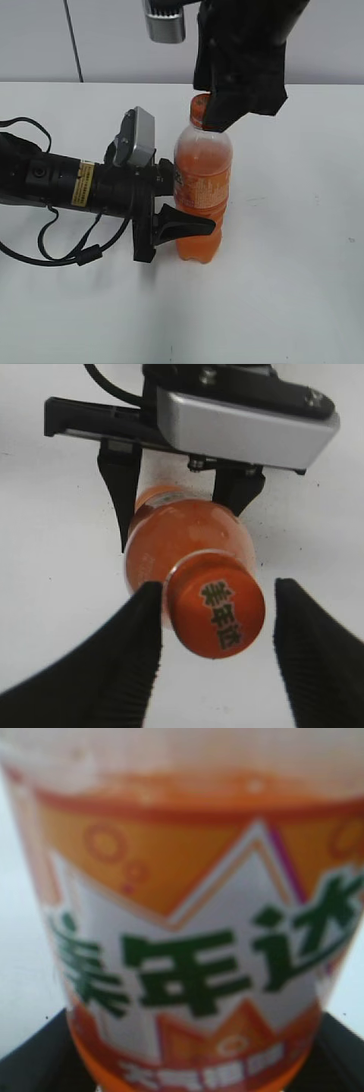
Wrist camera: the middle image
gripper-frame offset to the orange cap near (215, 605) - 0.2 centimeters to the left, then 0.7 centimeters up, then 0.7 centimeters back
